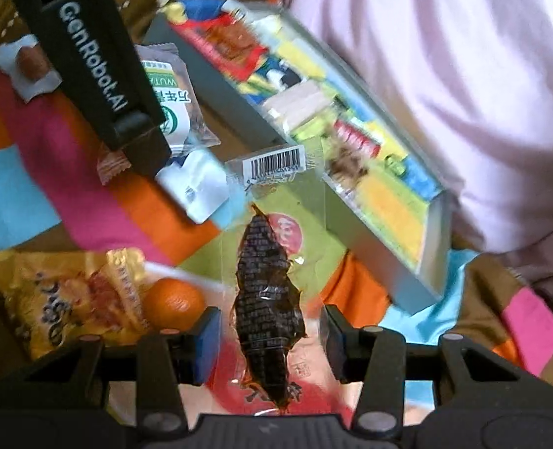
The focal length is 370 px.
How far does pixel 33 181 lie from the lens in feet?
0.588

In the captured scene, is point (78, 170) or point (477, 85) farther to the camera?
point (477, 85)

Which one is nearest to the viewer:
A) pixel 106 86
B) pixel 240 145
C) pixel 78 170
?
pixel 106 86

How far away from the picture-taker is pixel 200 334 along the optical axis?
0.339 ft

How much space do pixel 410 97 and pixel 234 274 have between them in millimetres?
401

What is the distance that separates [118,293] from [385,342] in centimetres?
14.8

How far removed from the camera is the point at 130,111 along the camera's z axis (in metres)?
0.085

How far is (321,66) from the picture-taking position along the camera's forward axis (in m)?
0.459

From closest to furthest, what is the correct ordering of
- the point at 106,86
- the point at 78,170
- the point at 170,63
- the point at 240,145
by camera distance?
the point at 106,86, the point at 170,63, the point at 78,170, the point at 240,145

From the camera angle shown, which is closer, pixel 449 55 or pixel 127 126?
pixel 127 126

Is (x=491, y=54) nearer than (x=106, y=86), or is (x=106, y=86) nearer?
(x=106, y=86)

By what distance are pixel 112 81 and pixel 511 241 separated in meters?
0.552

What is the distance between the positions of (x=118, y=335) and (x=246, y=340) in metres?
0.081

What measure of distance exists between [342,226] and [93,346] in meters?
0.230

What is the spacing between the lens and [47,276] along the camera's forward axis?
14.9 cm

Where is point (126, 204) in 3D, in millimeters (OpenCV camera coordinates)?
(-93, -12, 214)

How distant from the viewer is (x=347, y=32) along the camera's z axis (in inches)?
17.37

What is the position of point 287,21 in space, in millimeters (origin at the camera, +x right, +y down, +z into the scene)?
(16, -276, 445)

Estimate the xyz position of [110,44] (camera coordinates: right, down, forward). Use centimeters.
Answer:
(-3.5, -3.8, 6.5)

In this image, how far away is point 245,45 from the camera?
319 millimetres

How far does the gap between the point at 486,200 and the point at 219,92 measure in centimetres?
39.8

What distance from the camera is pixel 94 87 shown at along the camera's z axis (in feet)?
0.234

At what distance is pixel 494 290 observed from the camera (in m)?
0.326
